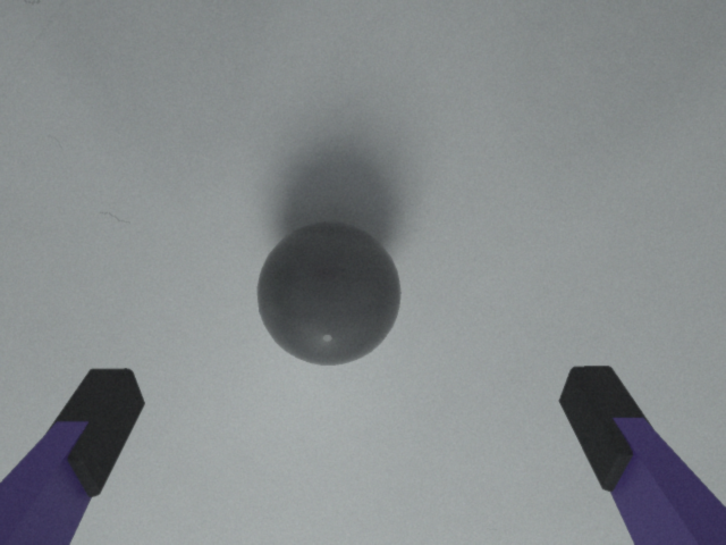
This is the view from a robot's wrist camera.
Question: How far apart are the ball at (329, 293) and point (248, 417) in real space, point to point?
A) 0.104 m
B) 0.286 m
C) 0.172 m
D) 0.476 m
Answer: A) 0.104 m

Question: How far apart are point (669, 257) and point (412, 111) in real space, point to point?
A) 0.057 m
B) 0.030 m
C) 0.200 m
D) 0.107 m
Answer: D) 0.107 m

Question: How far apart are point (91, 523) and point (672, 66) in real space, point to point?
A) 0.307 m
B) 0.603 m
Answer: A) 0.307 m

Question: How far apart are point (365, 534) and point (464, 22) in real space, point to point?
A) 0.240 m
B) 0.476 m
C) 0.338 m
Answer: A) 0.240 m

